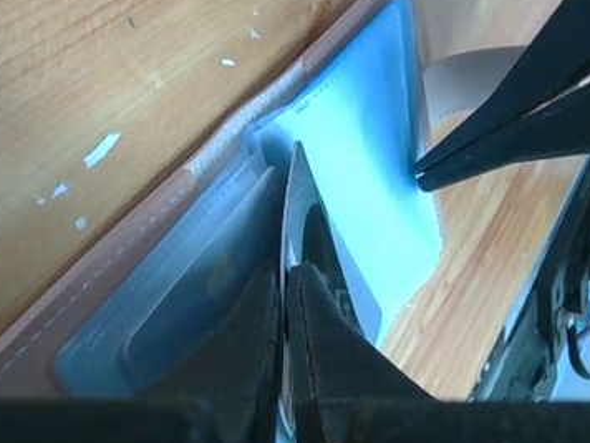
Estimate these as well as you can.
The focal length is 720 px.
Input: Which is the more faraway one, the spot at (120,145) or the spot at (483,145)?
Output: The spot at (483,145).
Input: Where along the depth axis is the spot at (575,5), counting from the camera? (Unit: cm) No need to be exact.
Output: 16 cm.
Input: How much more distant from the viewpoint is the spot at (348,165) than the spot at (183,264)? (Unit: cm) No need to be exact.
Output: 4 cm.
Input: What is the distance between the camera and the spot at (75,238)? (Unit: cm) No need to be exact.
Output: 12 cm.
